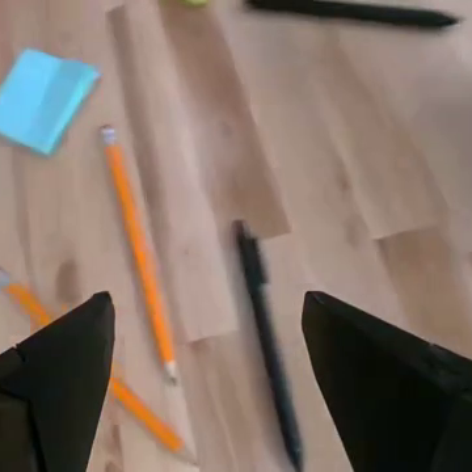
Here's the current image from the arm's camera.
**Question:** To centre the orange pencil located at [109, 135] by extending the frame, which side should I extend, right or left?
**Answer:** left

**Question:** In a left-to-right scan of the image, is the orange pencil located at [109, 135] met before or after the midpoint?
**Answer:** before

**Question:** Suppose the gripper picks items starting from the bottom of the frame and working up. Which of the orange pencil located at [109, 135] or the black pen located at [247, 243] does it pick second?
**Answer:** the orange pencil

